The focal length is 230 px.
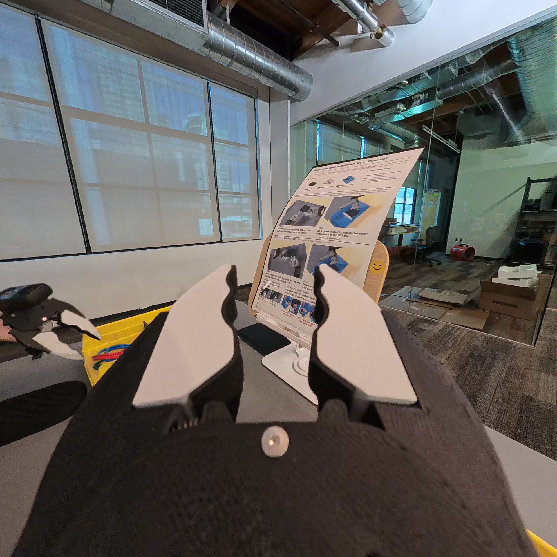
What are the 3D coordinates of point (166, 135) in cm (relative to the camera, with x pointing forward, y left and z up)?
(278.9, 133.8, 170.1)

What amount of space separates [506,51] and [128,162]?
462.3 centimetres

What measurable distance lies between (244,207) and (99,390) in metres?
3.76

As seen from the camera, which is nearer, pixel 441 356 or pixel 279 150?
pixel 441 356

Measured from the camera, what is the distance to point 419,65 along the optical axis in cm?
215.3

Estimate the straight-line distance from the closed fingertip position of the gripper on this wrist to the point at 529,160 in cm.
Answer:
727.1

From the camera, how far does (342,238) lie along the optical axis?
0.46m

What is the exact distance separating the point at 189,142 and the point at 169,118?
305mm

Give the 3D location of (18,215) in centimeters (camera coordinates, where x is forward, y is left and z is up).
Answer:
(212.4, 236.1, 56.8)

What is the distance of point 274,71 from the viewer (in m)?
2.68

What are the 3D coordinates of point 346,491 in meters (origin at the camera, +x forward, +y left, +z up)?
(0.043, -0.013, -0.039)

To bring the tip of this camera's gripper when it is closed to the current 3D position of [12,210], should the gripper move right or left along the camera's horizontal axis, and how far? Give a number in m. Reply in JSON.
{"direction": "left", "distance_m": 2.388}

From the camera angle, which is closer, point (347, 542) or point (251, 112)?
point (347, 542)

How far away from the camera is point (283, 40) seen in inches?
121.63

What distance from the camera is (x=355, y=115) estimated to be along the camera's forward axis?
12.585ft

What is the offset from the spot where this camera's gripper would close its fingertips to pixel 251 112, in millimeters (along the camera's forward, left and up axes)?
(3288, 389, 2433)

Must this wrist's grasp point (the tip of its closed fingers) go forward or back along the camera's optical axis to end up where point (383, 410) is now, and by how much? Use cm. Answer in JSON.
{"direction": "back", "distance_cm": 8.6}

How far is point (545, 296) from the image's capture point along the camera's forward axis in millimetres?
2503

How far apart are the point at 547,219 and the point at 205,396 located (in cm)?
722.4

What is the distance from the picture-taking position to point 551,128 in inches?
166.52

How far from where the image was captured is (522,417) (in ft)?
4.21

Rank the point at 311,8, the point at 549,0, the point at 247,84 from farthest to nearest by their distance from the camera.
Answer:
1. the point at 247,84
2. the point at 311,8
3. the point at 549,0

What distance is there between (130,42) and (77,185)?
5.079ft

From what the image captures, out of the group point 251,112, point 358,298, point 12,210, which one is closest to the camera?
point 358,298

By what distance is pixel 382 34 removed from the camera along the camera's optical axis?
2.17 meters

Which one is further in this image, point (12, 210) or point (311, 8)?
point (311, 8)

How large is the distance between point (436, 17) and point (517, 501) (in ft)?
10.55
